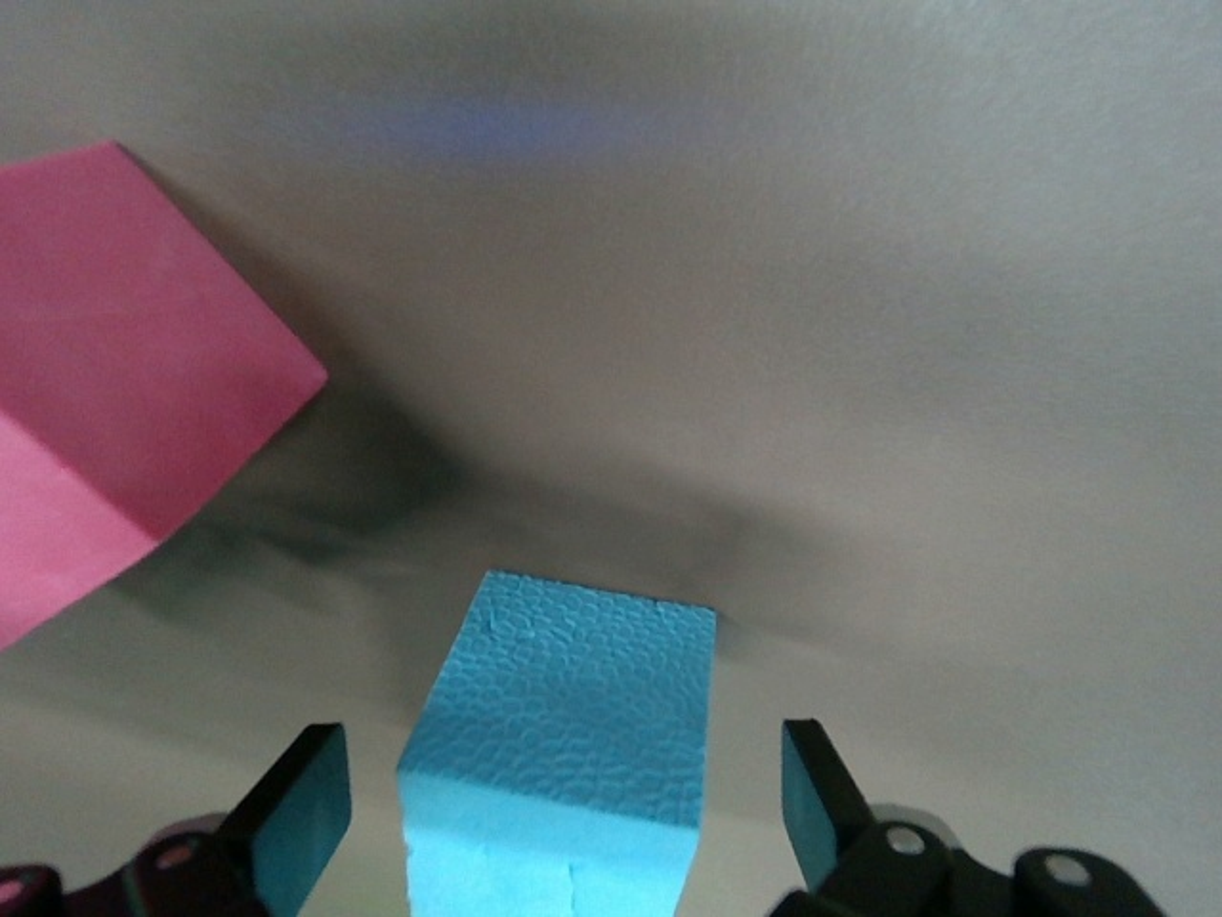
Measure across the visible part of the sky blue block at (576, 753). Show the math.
Actual size ≈ 5.5 cm
Endpoints: (409, 740), (704, 763)
Apparent size = √((704 − 409)² + (763 − 740)²) = 296 px
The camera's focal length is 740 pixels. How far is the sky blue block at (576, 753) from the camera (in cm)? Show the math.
Distance from the camera = focal length × actual size ÷ apparent size = 740 × 5.5 ÷ 296 = 13.8 cm
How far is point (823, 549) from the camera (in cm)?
16.4
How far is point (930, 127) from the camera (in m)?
0.116
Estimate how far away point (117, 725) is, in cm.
25.0
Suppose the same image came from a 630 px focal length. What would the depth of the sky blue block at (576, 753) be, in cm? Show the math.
Distance from the camera = focal length × actual size ÷ apparent size = 630 × 5.5 ÷ 296 = 11.7 cm
